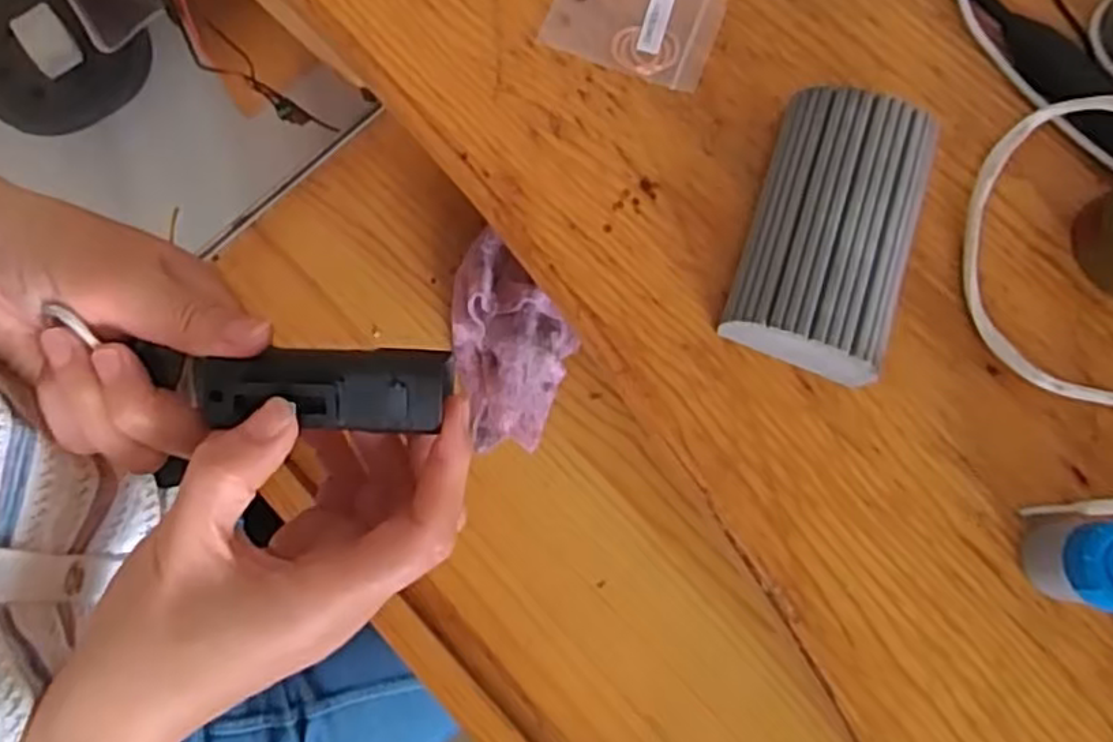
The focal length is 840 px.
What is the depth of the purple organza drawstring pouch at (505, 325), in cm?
43.0
